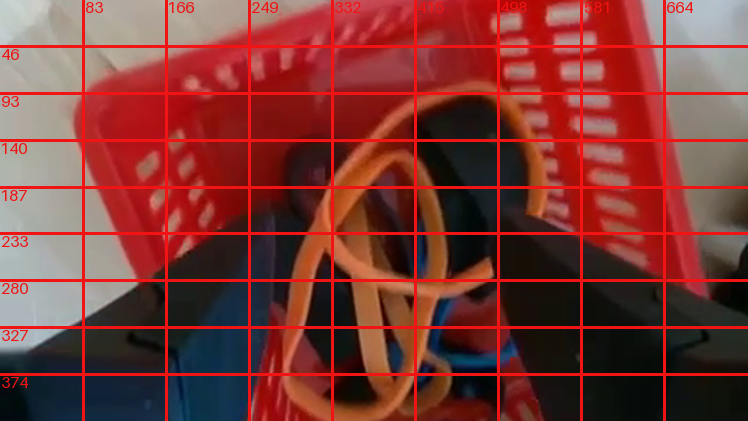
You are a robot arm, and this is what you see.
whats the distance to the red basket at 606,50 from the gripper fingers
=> approximately 2.5 in
